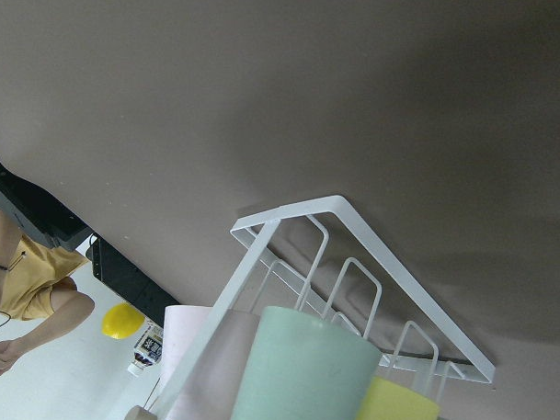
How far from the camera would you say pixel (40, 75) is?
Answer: Roughly 349 mm
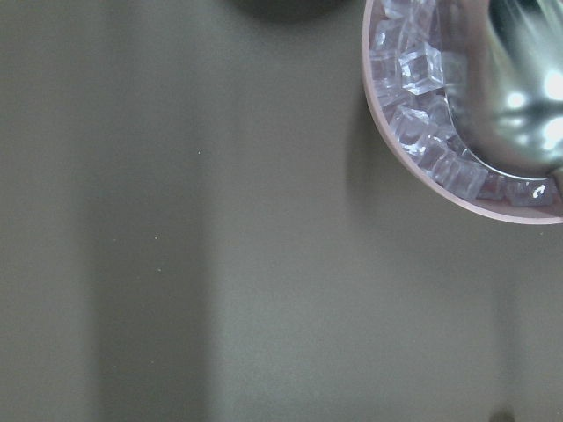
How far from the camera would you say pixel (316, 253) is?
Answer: Roughly 322 mm
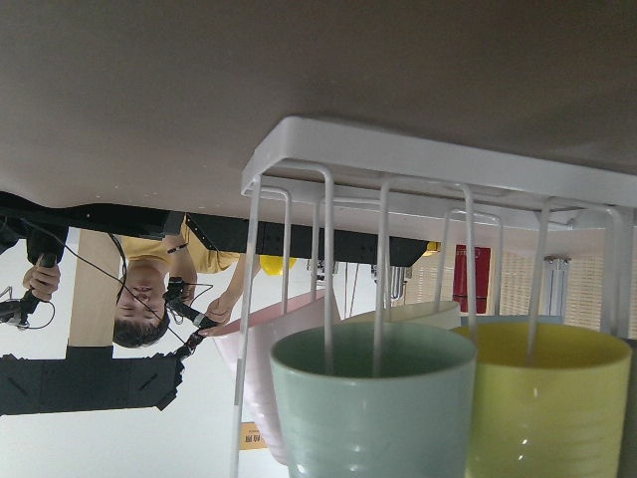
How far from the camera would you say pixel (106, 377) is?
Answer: Roughly 1104 mm
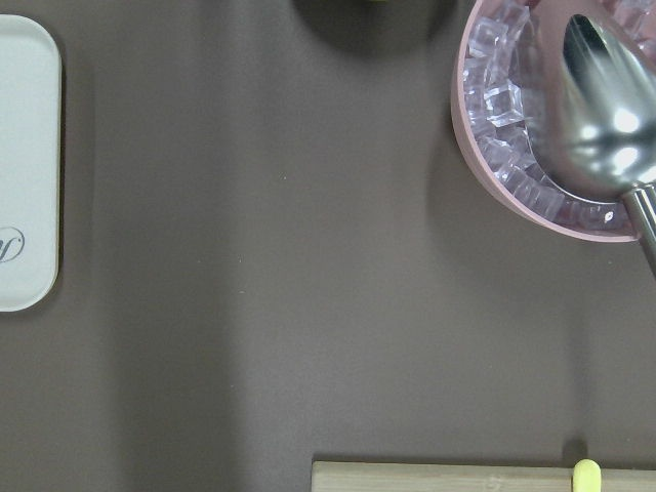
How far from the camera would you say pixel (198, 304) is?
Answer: Roughly 375 mm
